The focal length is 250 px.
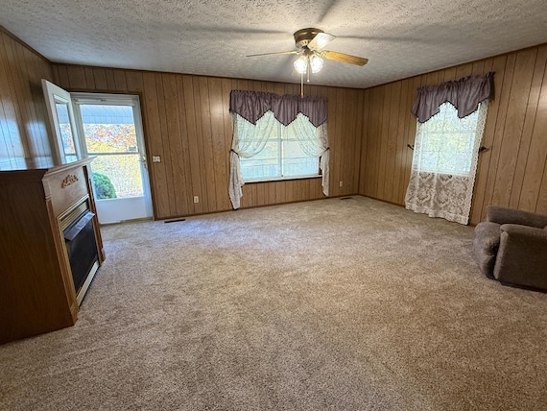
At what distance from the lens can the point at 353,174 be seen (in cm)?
569

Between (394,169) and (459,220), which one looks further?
(394,169)

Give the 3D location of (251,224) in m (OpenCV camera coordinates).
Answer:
(-0.34, 0.28, 4.04)

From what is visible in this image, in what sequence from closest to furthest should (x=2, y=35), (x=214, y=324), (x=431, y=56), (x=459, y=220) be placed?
(x=214, y=324) < (x=2, y=35) < (x=431, y=56) < (x=459, y=220)

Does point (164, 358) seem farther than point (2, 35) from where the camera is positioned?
No

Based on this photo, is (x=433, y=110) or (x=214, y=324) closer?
(x=214, y=324)

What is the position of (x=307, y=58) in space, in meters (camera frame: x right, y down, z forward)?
(0.34, -1.45, 2.43)

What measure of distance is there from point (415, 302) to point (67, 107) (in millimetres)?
4450

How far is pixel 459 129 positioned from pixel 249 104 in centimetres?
331

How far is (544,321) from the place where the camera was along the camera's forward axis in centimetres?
186

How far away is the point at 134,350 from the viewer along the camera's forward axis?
5.57 ft

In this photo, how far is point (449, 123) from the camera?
3791mm

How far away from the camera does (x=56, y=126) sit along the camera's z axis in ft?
9.21

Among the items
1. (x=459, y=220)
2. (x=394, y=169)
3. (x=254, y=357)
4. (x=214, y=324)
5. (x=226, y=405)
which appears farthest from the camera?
(x=394, y=169)

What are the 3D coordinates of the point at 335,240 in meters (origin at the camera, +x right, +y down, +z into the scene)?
(0.81, 0.45, 3.33)

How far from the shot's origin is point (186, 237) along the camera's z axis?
3.54 m

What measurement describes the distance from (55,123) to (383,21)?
3511 mm

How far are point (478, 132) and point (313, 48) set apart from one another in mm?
2774

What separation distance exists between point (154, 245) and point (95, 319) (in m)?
1.36

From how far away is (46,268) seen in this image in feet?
5.87

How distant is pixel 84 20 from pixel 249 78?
2.53m

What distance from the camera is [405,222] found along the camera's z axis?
3.94m

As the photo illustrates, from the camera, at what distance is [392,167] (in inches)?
192
